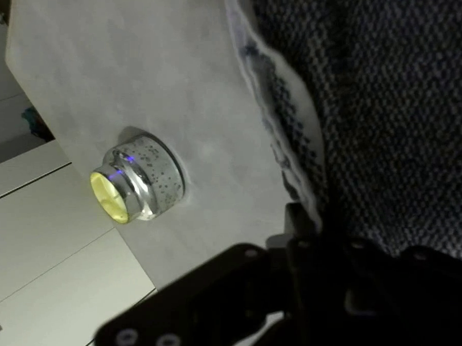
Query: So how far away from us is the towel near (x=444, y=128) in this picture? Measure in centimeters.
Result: 15.4 centimeters.
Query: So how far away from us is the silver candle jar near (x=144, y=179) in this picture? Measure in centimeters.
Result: 34.8 centimeters.
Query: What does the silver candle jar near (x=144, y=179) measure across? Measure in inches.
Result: 3.5 inches.
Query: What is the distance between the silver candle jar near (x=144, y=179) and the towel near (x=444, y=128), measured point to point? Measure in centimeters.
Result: 26.1 centimeters.
